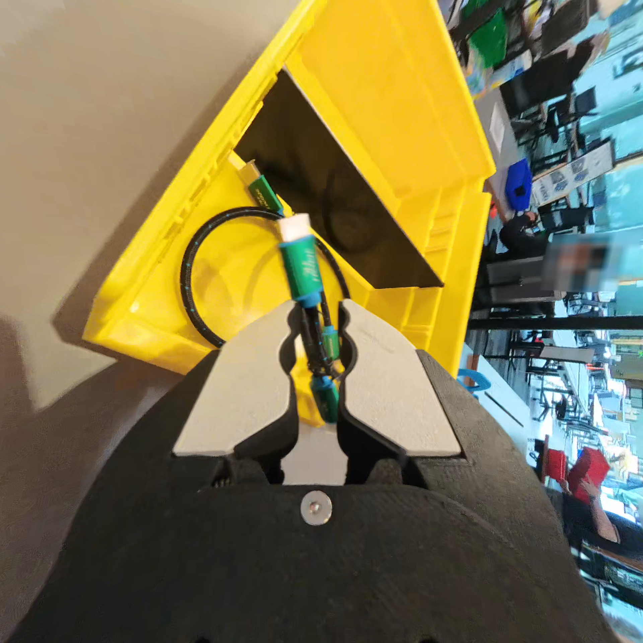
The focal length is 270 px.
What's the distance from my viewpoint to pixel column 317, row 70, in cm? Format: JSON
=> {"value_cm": 24.3}
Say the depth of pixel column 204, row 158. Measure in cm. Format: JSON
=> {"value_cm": 8.9}
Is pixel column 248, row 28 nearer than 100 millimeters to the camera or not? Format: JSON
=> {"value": false}
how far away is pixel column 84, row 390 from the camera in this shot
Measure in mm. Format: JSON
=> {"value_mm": 144}
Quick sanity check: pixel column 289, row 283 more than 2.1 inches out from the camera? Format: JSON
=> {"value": true}
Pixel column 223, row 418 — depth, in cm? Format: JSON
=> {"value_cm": 7.1}
